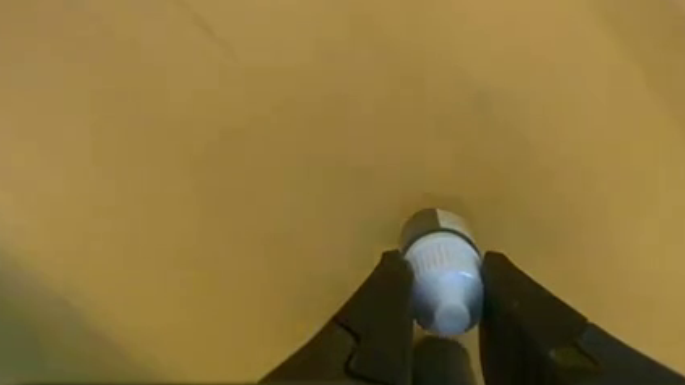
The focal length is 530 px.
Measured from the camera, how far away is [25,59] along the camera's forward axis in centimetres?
12.9

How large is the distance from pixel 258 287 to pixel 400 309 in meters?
0.070

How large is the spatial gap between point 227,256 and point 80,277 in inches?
1.55

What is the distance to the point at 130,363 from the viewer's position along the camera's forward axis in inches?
5.88

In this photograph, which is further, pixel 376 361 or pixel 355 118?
pixel 355 118

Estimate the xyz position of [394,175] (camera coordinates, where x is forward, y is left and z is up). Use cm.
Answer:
(13.0, -1.3, 0.4)

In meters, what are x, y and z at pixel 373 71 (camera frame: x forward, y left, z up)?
(0.123, -0.008, 0.028)

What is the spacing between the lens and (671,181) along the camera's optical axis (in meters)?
0.124

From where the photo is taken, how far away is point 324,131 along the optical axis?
0.128 metres

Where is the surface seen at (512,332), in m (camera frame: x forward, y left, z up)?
(0.078, -0.026, -0.022)

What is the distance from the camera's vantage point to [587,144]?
4.87 inches

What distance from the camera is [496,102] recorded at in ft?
0.403

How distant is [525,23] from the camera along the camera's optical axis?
0.118 meters

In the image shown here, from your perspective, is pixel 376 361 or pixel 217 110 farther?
pixel 217 110

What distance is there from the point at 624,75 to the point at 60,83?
13.3 cm

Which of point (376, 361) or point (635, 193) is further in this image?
point (635, 193)

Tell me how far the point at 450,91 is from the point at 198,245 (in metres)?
0.074

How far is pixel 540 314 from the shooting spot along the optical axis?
0.074 meters

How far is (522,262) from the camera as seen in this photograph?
0.133 meters

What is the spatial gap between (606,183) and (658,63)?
31mm

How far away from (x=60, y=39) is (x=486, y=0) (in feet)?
0.322
